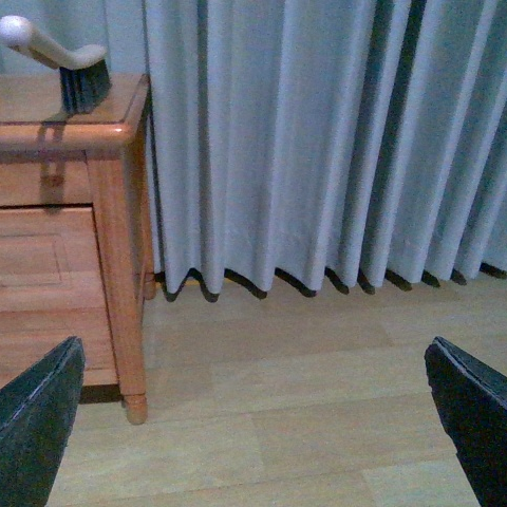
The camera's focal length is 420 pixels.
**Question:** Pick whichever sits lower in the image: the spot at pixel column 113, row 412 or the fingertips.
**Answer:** The spot at pixel column 113, row 412 is lower in the image.

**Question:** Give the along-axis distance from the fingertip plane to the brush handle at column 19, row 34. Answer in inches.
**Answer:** I'd say 14in.

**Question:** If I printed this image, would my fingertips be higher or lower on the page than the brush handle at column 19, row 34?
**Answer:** The fingertips are lower in the image.

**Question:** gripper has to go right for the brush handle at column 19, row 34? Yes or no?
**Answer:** no

